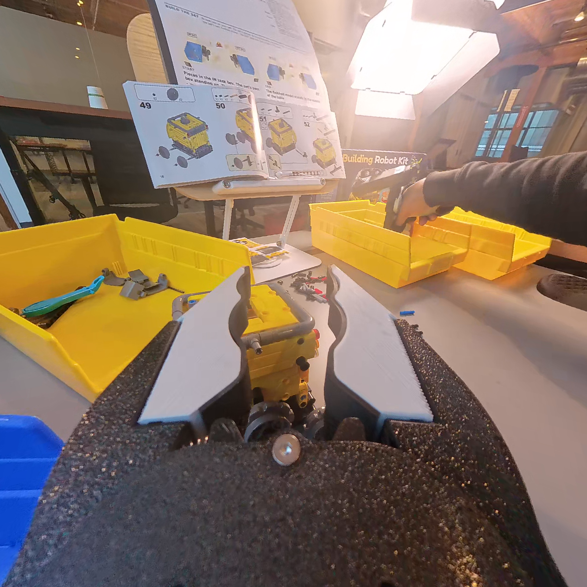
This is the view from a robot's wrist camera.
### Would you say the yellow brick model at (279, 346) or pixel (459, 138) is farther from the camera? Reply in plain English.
Seen from the camera, of the yellow brick model at (279, 346) and pixel (459, 138) the further one is pixel (459, 138).

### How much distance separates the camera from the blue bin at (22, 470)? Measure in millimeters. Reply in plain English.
The blue bin at (22, 470) lies at roughly 118 mm from the camera.

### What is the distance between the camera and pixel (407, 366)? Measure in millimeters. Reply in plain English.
Along the camera's viewing axis, pixel (407, 366) is 76 mm out.

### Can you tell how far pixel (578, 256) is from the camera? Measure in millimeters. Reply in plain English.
The depth at pixel (578, 256) is 542 mm.

